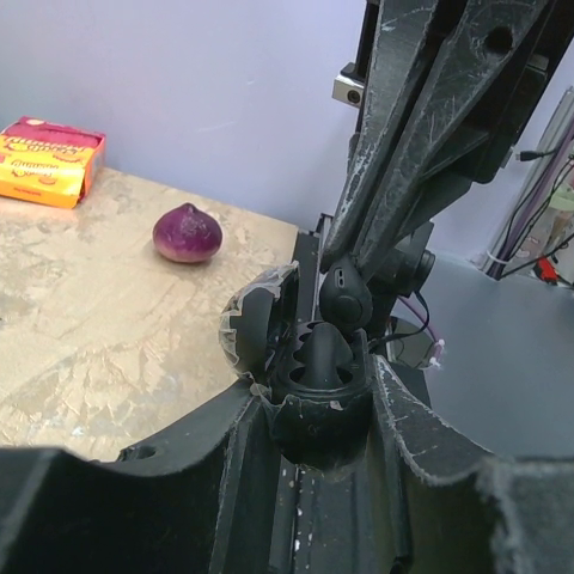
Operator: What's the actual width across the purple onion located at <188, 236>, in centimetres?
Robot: Best guess: 6.9 cm.
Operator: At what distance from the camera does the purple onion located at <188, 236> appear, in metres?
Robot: It's about 0.510 m away.
